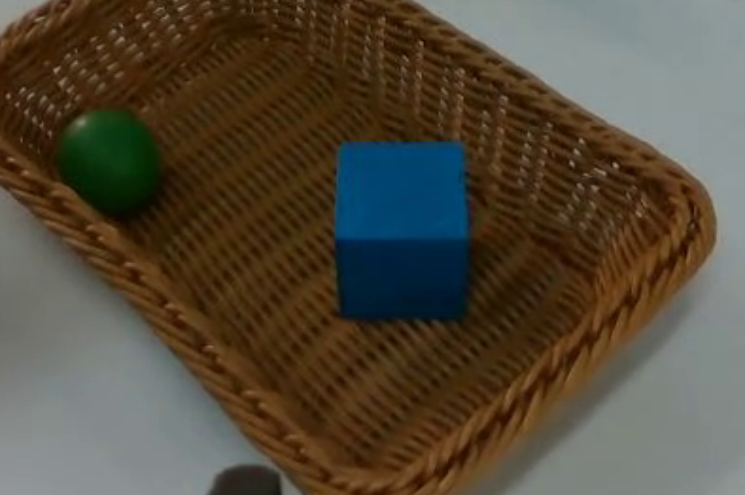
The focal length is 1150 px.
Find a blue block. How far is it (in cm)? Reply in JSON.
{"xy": [399, 193], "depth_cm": 43.3}
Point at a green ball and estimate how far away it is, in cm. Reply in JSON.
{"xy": [110, 163], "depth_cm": 47.9}
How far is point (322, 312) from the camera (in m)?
0.464
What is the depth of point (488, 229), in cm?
48.8
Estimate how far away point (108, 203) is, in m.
0.487
